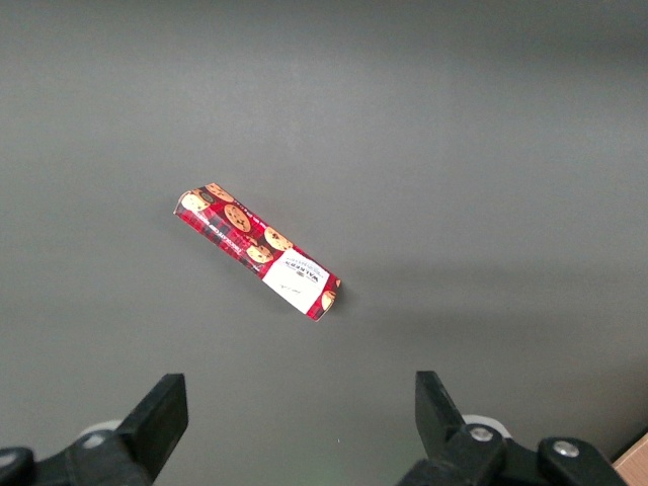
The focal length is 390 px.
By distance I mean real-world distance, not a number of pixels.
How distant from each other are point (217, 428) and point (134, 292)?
260 millimetres

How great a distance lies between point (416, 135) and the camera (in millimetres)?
536

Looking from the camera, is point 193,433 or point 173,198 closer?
point 173,198

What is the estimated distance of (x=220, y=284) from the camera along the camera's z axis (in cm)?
58.2

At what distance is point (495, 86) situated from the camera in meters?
0.522

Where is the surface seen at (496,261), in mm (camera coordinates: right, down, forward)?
(249, 20, 575)

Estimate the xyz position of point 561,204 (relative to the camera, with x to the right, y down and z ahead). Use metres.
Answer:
(0.334, -0.063, 0.556)

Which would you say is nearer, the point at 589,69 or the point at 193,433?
the point at 589,69

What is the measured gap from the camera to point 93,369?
611mm

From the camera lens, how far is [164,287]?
58.1cm

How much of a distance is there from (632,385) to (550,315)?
0.619ft

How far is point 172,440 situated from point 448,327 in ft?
1.743

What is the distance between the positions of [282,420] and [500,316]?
381mm

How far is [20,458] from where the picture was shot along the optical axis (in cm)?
9.0

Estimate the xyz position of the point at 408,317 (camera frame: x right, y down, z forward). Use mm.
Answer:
(124, 105, 595)

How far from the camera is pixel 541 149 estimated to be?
21.26 inches

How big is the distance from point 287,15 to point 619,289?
614 millimetres

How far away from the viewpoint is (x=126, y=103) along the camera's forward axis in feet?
1.730

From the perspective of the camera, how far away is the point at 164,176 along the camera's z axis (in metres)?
0.548

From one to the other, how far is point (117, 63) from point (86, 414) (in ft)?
1.801
